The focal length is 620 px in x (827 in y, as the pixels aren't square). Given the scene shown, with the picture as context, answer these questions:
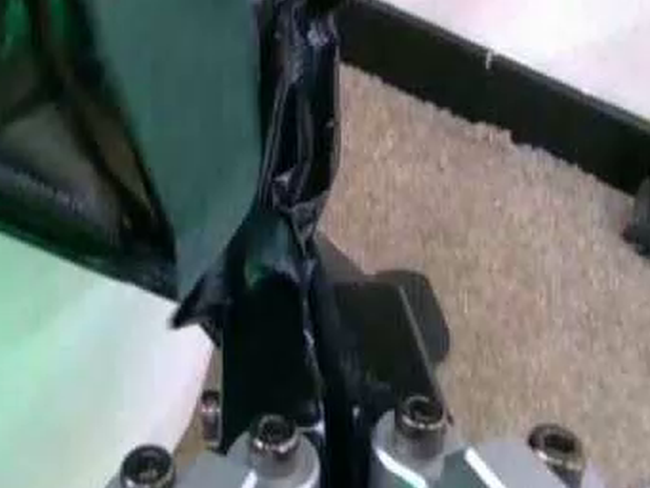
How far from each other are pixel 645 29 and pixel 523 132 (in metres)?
0.11

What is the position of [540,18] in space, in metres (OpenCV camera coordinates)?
(0.163, -0.131, 0.510)

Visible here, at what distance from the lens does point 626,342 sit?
48.1cm

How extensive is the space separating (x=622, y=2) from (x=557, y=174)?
115 millimetres

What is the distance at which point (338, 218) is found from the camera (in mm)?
471

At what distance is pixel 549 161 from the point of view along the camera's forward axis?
0.57 m

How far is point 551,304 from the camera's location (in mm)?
483

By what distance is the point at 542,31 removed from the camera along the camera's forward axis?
20.31 inches

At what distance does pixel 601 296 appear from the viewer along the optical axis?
0.50 metres

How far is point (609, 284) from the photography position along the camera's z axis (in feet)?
1.67

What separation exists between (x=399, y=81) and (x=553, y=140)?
0.14 metres

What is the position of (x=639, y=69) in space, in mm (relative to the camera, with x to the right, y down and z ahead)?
(238, -100, 516)

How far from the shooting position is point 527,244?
0.51 metres

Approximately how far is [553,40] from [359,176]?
0.567ft

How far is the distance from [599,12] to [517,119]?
9.0cm

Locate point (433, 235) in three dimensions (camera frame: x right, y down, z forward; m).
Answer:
(0.079, -0.005, 0.487)

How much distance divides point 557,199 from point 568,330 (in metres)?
0.10

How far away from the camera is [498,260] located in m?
0.49
